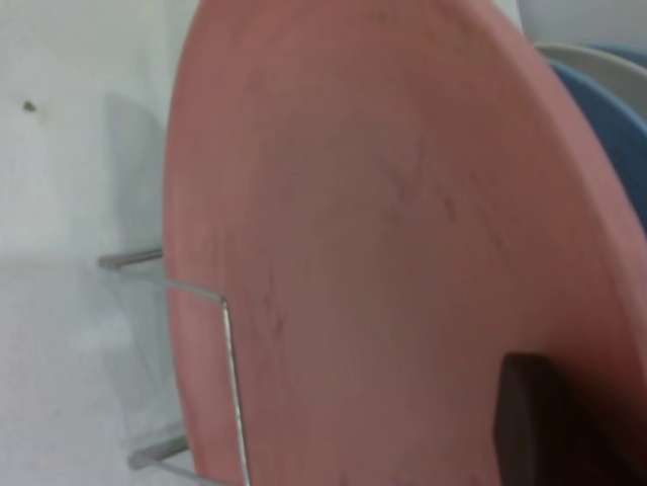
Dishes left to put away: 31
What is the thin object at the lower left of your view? It is part of a metal wire rack.
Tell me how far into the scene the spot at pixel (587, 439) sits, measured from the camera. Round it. Approximately 0.09 m
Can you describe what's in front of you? A close-up, slightly blurry view of dishes in a metal wire rack against a pale surface, with a dark shape at the lower right.
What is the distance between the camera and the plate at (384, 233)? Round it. Approximately 0.18 m
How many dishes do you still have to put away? I still have 31 dishes to put away.
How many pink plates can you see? There is one pink plate.
